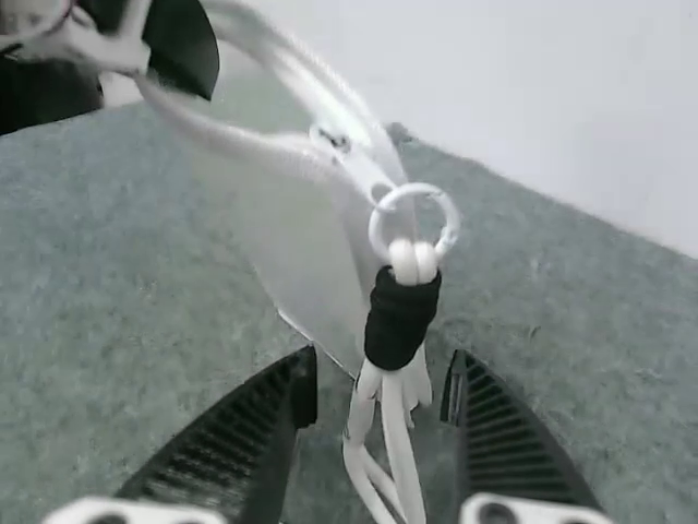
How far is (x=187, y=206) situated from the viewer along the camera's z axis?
16.07 inches

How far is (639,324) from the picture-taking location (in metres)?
0.326

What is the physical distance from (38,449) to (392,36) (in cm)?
44.9

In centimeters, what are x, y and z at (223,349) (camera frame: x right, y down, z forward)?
(-8.2, 5.2, 29.6)

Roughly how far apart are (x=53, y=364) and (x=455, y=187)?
0.329 meters

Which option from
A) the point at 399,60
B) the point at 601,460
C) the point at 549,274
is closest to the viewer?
the point at 601,460

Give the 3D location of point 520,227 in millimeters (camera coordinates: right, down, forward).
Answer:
(132, -29, 401)

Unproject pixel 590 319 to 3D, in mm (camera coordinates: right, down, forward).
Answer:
(154, 37, 327)

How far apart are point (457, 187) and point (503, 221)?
5.6 cm

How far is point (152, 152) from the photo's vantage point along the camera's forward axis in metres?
0.465

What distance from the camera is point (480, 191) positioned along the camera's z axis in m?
0.436

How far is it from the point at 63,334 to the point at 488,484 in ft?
0.992

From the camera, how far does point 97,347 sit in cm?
29.8

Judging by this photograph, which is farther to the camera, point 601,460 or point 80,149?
point 80,149

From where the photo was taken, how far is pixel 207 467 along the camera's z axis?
3.33 inches

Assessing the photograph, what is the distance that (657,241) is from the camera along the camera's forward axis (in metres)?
0.401

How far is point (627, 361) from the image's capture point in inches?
11.88

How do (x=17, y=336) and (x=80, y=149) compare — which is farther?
(x=80, y=149)

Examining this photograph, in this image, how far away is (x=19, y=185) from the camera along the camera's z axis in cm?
42.2

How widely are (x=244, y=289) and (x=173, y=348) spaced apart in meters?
0.060

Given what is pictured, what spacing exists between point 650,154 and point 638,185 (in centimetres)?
2.8

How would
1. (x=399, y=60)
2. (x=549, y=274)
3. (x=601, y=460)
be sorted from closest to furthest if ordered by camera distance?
(x=601, y=460), (x=549, y=274), (x=399, y=60)

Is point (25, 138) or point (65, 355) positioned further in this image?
point (25, 138)
